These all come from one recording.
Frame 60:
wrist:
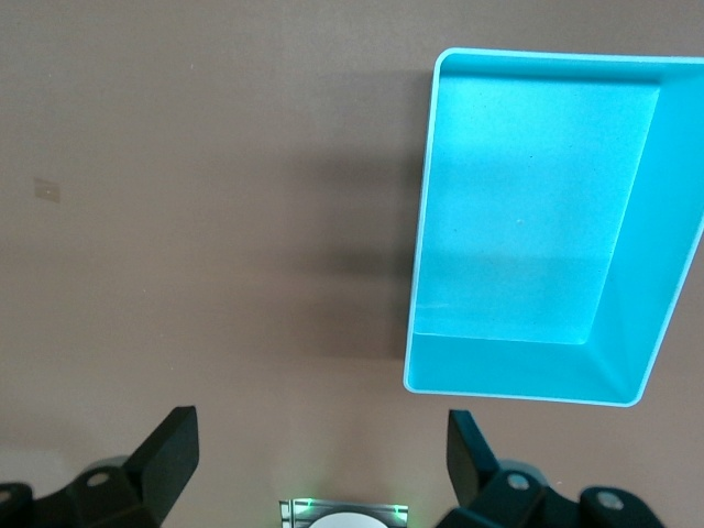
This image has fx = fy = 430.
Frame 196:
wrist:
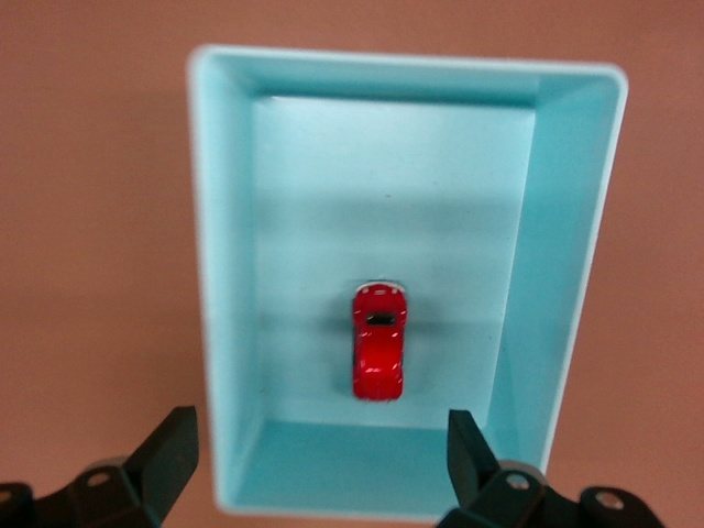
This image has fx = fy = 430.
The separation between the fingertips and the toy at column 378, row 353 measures 18.2 centimeters.
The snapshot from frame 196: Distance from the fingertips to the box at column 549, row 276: 21.1 centimeters.
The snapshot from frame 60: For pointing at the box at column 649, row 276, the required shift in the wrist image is up.
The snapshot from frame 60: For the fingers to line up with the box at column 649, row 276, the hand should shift 30.4 centimeters to the right.
